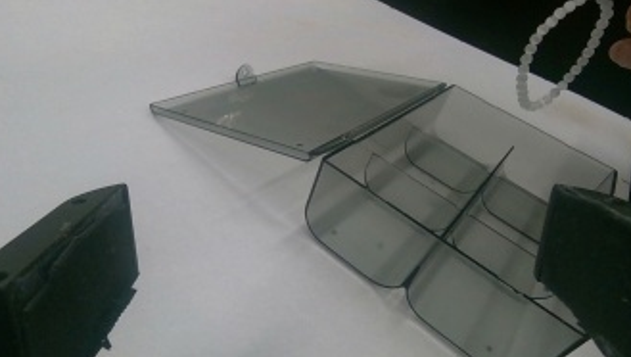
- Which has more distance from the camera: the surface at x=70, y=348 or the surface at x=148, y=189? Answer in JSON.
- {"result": "surface at x=148, y=189"}
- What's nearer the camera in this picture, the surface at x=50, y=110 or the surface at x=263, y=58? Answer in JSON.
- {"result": "surface at x=50, y=110"}
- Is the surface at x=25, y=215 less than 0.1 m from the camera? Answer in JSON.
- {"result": false}
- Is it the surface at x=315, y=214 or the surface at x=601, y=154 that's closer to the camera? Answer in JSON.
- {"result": "surface at x=315, y=214"}
